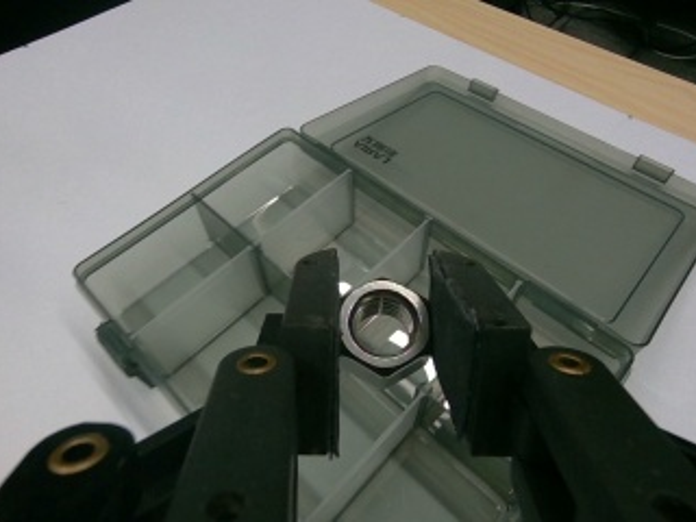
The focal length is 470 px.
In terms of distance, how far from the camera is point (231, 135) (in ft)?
1.042

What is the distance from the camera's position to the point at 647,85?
357 mm

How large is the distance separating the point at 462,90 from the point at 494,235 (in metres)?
0.129

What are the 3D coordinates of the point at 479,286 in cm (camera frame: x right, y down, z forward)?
(2.3, 0.4, 8.2)

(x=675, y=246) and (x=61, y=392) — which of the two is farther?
(x=675, y=246)

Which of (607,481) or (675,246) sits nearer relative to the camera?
(607,481)

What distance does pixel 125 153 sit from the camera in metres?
0.310

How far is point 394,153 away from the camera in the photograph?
0.287 m

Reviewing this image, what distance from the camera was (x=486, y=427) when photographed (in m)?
0.074

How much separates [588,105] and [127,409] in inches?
13.25

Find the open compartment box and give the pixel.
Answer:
(209, 233)

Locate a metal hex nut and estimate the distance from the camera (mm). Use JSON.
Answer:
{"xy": [383, 322], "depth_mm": 98}

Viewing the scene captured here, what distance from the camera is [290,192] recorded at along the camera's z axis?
27.6 centimetres

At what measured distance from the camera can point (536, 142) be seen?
11.63 inches

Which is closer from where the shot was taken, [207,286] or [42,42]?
[207,286]

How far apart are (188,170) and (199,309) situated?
127 millimetres

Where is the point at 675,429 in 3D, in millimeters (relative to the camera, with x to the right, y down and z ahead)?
(138, 71, 199)

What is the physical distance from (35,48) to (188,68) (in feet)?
0.461

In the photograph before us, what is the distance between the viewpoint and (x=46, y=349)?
9.03 inches
